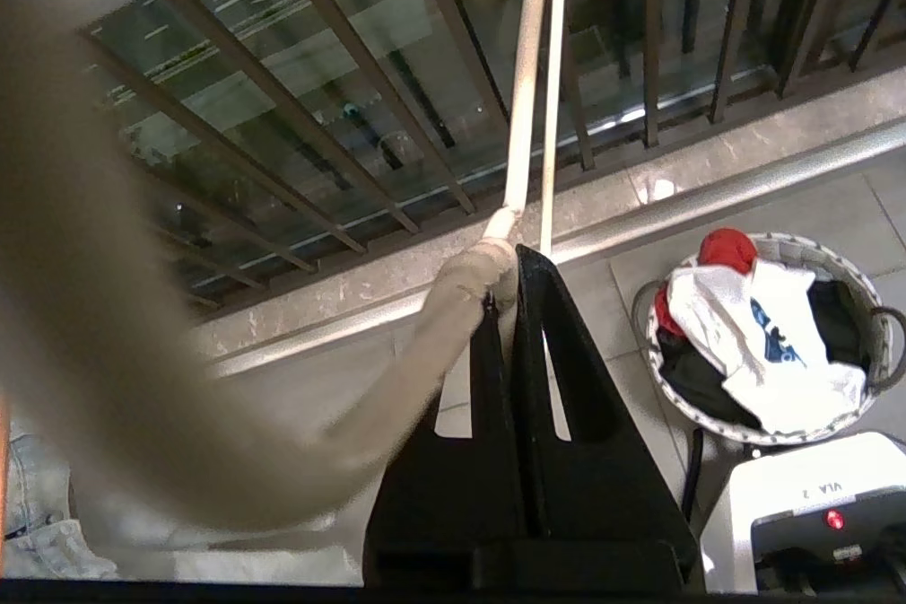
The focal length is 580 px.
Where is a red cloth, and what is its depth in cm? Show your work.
Position in the image: (727, 246)
Opposite edges: (702, 243), (755, 255)
Apparent size = sqrt((755 - 702)^2 + (255 - 243)^2) = 54 px
Physical size ≈ 8.6 cm
Depth = focal length * physical size / apparent size = 580 * 8.6 / 54 = 92.4 cm
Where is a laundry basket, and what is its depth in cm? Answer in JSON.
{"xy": [791, 250], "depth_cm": 98.1}
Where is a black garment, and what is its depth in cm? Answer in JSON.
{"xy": [687, 372], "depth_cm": 99.0}
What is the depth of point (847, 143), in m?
1.078
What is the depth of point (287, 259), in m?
1.250
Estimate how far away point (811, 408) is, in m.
0.892
